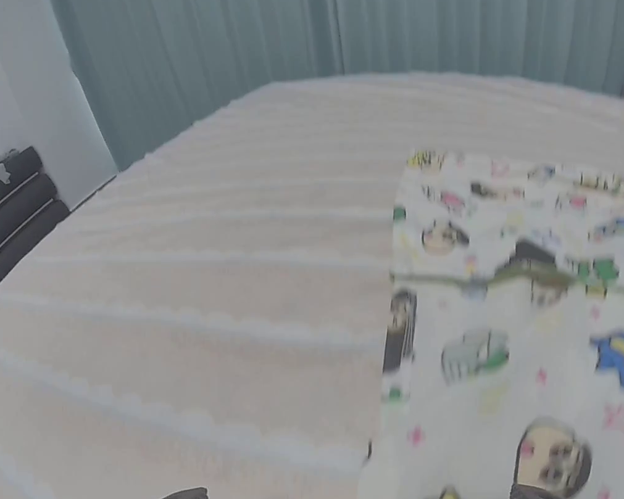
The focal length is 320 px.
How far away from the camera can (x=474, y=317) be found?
18.1 cm

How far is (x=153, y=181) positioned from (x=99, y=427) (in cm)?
46.7

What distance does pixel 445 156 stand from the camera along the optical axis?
374mm

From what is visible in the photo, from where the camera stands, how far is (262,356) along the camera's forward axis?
0.19 metres

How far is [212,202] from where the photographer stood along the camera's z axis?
40.9cm

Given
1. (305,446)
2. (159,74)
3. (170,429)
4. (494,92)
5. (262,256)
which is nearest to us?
(305,446)

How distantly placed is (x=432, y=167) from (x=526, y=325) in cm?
24.5

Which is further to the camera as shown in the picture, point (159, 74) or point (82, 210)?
point (159, 74)

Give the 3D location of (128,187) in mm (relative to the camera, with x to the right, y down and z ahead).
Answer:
(-337, -127, 574)

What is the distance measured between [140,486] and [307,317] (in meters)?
0.15

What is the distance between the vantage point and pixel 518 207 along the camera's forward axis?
0.936ft

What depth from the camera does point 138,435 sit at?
161 mm

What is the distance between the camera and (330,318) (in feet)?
0.69

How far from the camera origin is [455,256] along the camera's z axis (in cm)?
23.4

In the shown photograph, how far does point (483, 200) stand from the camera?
0.30m

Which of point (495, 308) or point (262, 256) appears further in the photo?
point (262, 256)

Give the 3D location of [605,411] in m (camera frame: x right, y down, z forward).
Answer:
(0.155, 0.076, 0.110)

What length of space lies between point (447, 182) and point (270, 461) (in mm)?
321

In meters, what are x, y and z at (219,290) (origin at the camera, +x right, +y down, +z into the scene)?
(-0.076, 0.031, 0.259)

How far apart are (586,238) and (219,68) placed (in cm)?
181.0

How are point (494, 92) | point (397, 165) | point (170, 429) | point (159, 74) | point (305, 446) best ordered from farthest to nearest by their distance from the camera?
point (159, 74)
point (494, 92)
point (397, 165)
point (170, 429)
point (305, 446)

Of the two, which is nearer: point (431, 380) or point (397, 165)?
point (431, 380)

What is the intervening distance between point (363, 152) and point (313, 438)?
39.6cm
